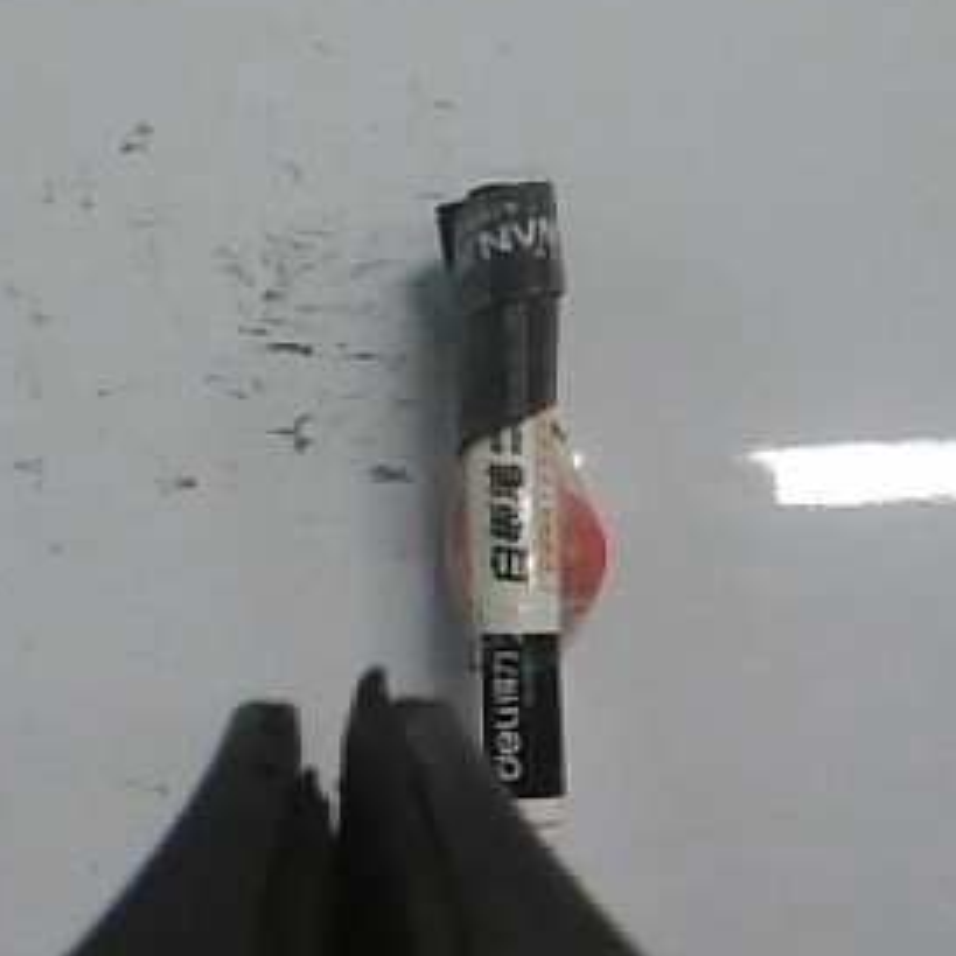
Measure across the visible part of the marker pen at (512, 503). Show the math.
Real size ≈ 1.8 cm
Endpoints: (462, 507), (563, 501)
Apparent size = √((563 − 462)² + (507 − 501)²) = 101 px
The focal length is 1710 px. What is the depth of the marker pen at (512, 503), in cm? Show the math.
Distance from the camera = focal length × real size ÷ apparent size = 1710 × 1.8 ÷ 101 = 30.5 cm
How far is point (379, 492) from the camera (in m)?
0.328
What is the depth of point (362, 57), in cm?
33.5
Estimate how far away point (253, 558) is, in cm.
32.7
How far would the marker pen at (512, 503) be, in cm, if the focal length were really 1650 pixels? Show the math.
Distance from the camera = focal length × real size ÷ apparent size = 1650 × 1.8 ÷ 101 = 29.4 cm
